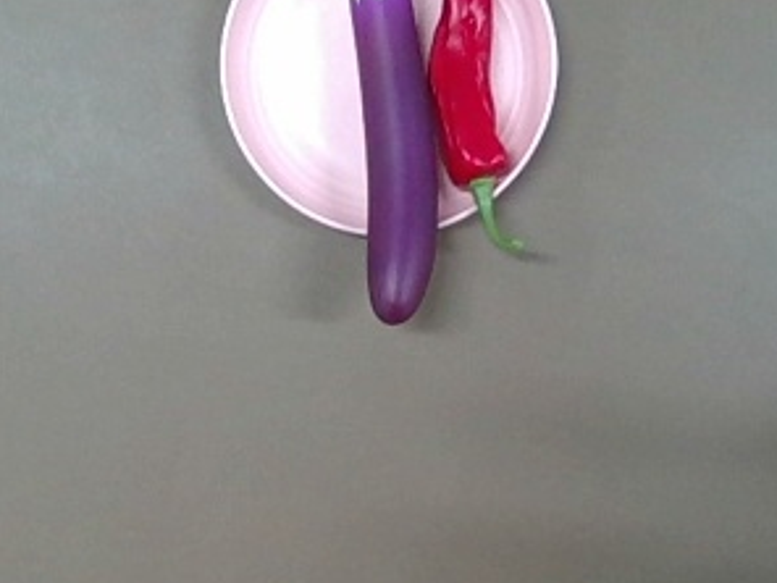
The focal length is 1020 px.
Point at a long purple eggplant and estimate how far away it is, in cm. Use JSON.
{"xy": [397, 106], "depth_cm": 56.9}
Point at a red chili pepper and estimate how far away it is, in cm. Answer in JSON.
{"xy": [473, 156], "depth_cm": 58.4}
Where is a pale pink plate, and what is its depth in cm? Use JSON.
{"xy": [287, 45], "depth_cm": 61.5}
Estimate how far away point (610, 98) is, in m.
0.624
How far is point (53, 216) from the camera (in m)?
0.636
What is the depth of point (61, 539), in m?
0.658
